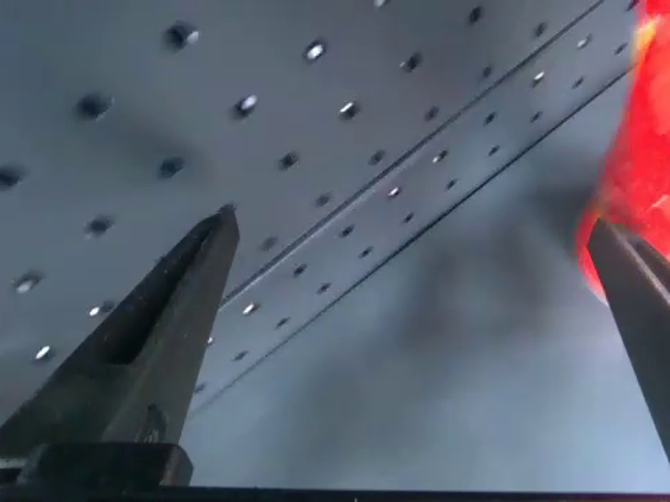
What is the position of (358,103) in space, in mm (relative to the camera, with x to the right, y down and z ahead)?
(8, -47, 147)

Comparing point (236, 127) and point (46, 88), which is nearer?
point (46, 88)

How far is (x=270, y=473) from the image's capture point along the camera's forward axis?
20.2 cm

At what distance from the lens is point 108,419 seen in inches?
2.84

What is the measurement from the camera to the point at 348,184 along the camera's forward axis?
0.171 m

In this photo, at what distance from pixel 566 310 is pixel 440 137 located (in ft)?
0.294

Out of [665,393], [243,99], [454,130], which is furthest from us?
[454,130]

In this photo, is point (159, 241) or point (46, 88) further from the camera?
point (159, 241)

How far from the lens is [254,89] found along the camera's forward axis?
12.6 cm

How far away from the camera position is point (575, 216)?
199 millimetres

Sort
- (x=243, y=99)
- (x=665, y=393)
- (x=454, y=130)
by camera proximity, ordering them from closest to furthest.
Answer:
1. (x=665, y=393)
2. (x=243, y=99)
3. (x=454, y=130)

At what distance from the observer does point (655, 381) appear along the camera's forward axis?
0.090 m

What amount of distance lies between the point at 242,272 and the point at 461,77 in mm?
108

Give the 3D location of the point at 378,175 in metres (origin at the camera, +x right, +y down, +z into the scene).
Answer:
(0.018, -0.030, 0.178)

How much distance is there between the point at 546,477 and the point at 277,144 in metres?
0.154

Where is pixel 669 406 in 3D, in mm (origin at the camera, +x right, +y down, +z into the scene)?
(68, 31, 85)

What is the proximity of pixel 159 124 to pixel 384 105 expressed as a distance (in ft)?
0.235

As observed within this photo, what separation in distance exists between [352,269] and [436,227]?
1.84 inches

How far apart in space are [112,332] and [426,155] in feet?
0.439

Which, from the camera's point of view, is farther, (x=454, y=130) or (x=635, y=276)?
(x=454, y=130)

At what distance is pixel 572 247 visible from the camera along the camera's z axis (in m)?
0.194

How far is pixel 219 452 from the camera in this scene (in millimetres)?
215

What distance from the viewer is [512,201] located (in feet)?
0.697
